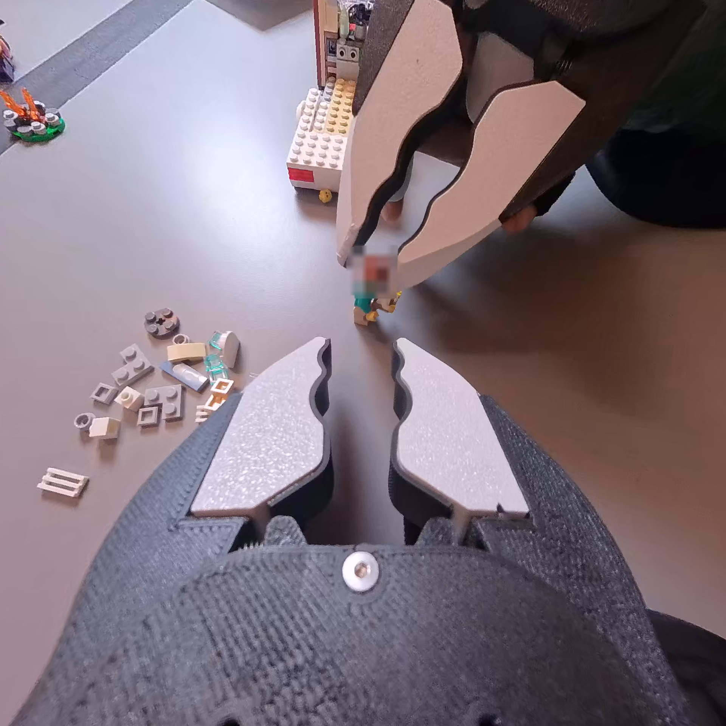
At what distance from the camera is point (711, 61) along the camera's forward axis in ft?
0.520

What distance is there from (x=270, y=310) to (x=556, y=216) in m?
0.209

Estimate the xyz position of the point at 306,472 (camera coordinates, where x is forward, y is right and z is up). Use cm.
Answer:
(7.0, -1.3, -2.5)

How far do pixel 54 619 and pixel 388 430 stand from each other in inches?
5.73

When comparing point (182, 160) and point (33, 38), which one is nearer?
point (182, 160)

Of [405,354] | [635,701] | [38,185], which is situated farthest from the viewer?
[38,185]

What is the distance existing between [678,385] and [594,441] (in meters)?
0.066

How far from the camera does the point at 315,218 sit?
200 mm

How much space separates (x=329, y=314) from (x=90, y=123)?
0.768 feet

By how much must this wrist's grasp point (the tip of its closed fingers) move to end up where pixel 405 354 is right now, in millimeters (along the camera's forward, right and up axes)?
(-31, 16, -6)

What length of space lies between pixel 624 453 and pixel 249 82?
1.224 ft

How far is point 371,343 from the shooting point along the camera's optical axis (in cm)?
16.8

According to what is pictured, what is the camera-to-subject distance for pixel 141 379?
0.151 metres

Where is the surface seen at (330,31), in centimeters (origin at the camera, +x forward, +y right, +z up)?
(21.2, -2.2, 23.0)

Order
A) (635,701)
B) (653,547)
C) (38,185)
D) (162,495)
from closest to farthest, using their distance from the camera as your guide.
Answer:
(635,701)
(162,495)
(653,547)
(38,185)

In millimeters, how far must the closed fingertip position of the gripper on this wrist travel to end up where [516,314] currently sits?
101

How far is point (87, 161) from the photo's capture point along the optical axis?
20.5cm

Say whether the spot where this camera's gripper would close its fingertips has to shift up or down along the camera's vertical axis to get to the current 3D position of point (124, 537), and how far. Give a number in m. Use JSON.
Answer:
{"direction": "down", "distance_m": 0.042}

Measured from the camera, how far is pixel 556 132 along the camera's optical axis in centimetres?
10.4

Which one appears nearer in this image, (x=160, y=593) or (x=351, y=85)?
(x=160, y=593)

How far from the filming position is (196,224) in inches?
7.52

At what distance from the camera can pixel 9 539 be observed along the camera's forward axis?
12.1 centimetres

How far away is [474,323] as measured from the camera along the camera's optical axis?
177 mm

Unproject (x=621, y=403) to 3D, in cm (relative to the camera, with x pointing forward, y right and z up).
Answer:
(16.3, 13.9, -2.2)

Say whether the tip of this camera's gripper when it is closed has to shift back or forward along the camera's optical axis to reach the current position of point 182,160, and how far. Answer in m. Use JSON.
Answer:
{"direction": "forward", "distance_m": 0.068}

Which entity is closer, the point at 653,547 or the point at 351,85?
the point at 653,547

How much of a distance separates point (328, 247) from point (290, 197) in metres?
0.050
